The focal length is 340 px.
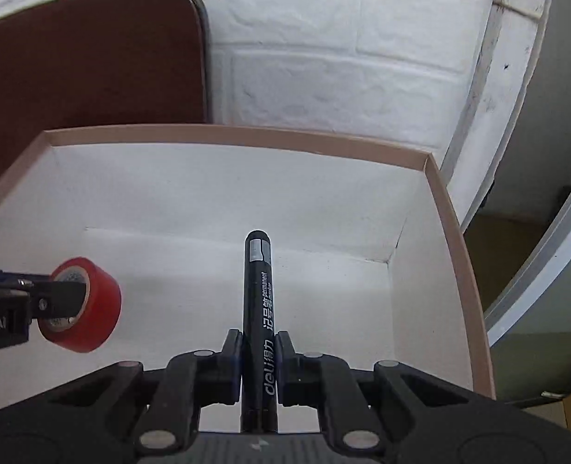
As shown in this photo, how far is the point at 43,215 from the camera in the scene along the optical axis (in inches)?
9.45

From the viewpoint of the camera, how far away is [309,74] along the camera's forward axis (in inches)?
10.22

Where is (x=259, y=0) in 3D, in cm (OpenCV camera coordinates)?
(-1.6, -17.3, 21.6)

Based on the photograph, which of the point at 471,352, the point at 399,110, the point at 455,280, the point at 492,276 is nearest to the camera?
the point at 471,352

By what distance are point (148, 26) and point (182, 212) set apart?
6.19 inches

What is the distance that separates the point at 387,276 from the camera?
0.298 m

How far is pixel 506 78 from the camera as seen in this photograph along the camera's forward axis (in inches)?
8.61

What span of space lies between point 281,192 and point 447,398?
0.694 ft

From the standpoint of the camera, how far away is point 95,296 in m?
0.147

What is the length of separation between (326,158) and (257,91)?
90mm

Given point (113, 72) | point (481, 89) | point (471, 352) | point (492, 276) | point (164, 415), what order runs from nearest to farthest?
point (164, 415) → point (471, 352) → point (113, 72) → point (481, 89) → point (492, 276)

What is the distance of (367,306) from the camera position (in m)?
0.278

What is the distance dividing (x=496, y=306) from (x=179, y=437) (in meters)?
0.508

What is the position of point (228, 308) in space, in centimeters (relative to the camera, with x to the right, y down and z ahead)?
(-4.5, 6.1, 26.8)

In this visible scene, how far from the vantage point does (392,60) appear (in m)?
0.243

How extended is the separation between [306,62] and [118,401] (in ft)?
0.857

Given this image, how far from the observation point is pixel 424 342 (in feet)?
0.656

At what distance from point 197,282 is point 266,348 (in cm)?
17.0

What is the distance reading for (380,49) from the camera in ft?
0.783

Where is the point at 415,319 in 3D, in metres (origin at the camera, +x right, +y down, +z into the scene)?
(0.091, 0.059, 0.222)

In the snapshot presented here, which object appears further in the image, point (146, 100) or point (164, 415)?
point (146, 100)

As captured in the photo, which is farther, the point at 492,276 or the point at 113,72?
the point at 492,276

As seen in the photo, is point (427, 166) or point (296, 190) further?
point (296, 190)
